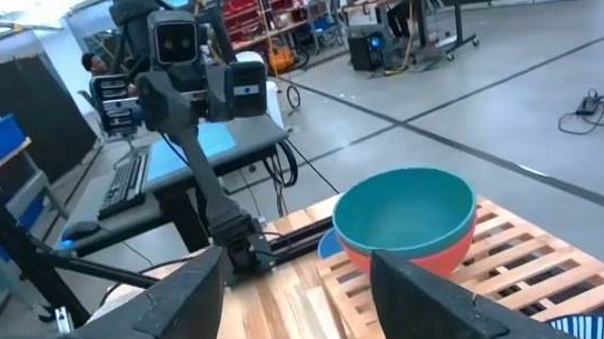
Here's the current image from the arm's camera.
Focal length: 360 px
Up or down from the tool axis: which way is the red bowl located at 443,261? down
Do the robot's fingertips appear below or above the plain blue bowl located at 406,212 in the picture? below
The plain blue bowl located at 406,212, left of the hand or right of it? right
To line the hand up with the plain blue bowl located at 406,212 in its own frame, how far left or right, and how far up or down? 165 millimeters to the right, 117 millimeters down
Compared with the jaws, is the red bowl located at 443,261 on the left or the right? right
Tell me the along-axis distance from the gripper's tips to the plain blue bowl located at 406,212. 328 millimeters
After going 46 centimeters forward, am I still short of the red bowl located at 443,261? nope
